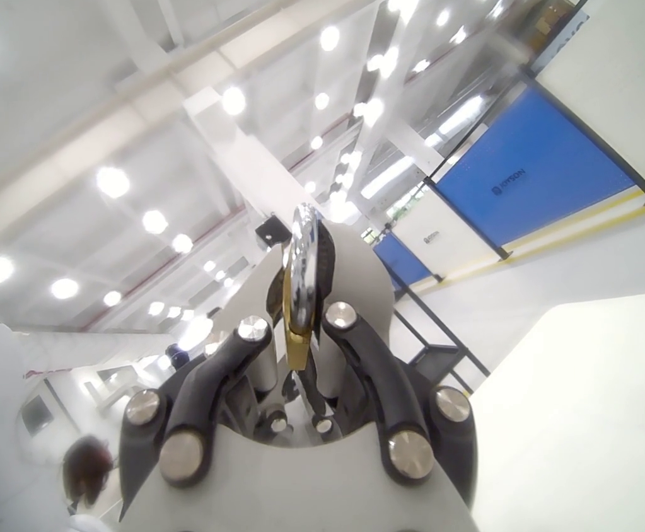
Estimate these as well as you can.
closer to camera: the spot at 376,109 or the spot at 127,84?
The spot at 127,84
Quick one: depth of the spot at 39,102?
Approx. 2.38 m
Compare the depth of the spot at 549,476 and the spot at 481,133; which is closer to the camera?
The spot at 549,476
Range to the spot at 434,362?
Approx. 1.32 m
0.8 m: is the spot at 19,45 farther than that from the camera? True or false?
True
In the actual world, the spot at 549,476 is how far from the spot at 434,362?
Approx. 1.02 m
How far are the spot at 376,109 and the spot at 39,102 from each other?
Approx. 4.56 m
